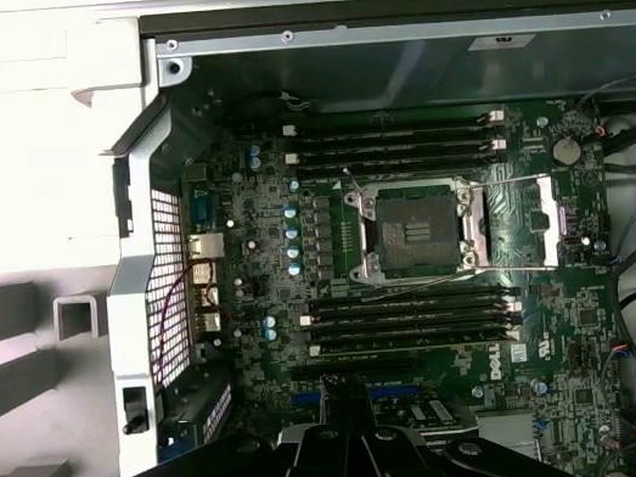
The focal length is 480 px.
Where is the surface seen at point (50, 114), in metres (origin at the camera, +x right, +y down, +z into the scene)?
(-0.210, -0.097, 0.374)

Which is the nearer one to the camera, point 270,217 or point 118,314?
point 118,314

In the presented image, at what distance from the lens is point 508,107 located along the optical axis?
355 mm

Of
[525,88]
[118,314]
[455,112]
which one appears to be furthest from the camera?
[455,112]

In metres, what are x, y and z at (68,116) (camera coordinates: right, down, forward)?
(-0.195, -0.096, 0.374)

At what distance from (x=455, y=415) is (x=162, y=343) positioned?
0.18 metres

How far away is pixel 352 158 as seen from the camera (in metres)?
0.35

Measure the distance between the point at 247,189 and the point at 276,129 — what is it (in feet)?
0.16

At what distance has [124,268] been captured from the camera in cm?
21.4

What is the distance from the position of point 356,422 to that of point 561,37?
7.95 inches

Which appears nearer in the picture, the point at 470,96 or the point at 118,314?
the point at 118,314

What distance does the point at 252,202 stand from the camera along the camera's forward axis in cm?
35.3

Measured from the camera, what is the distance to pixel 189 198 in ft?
1.11

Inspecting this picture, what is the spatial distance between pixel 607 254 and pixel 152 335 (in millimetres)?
319

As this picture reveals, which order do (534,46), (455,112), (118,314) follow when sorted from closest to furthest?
(118,314)
(534,46)
(455,112)

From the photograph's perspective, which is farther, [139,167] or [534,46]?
[534,46]

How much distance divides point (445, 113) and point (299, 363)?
0.21 metres

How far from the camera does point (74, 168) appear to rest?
373 millimetres

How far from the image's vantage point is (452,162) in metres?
0.35

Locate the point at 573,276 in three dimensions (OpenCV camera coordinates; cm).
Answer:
(18.8, 2.8, 35.4)

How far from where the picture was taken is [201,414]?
26.5 cm

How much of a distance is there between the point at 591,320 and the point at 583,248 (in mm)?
53

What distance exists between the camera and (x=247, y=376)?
35.4 centimetres
